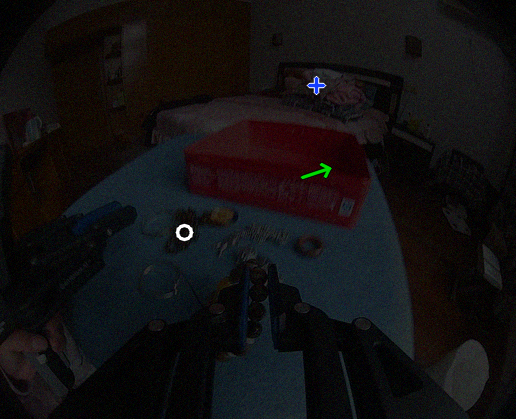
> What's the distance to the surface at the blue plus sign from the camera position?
about 1.139 m
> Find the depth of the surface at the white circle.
about 0.212 m
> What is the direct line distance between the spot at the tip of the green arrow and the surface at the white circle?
about 0.296 m
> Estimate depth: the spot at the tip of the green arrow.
about 0.367 m
